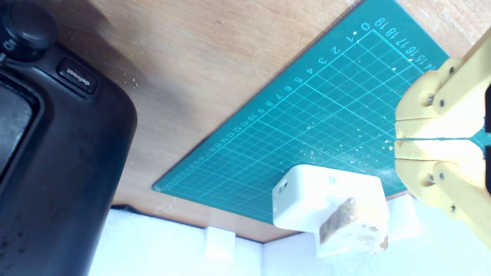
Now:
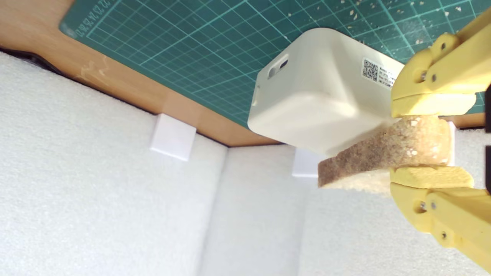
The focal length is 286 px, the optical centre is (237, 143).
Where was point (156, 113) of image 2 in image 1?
[204, 227]
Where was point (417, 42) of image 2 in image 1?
[351, 162]
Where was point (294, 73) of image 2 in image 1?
[292, 190]
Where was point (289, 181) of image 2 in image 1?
[316, 261]
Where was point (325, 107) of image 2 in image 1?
[313, 206]
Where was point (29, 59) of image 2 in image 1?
[123, 208]
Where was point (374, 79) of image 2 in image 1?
[335, 184]
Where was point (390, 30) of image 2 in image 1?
[334, 160]
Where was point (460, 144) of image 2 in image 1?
[418, 207]
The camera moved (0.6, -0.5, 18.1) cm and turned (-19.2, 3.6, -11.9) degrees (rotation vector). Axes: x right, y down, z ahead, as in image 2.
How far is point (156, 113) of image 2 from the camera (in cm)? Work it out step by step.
Same point in image 1: (204, 227)
Lens distortion: small
With the camera's turn undone = (204, 227) rotated by (19.2, -3.6, 11.9) degrees = (181, 120)
Shift in x = 181 − 156 = 25 px
Pixels from centre = 181 − 237 = -56 px
Depth = (focal length × move right − pixels from centre × move ahead) / shift = (286 × 0.6 − (-56) × 18.1) / 25 = (171.6 − (-1013.6)) / 25 = 1185.2 / 25 = 47.4 cm
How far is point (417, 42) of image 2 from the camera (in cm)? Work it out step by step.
Same point in image 1: (351, 162)
Lens distortion: small
With the camera's turn undone = (351, 162) rotated by (19.2, -3.6, 11.9) degrees = (336, 87)
Shift in x = 336 − 417 = -81 px
Pixels from centre = 336 − 237 = 99 px
Depth = (focal length × move right − pixels from centre × move ahead) / shift = (286 × 0.6 − 99 × 18.1) / (-81) = (171.6 − 1791.9) / (-81) = -1620.3 / (-81) = 20.0 cm
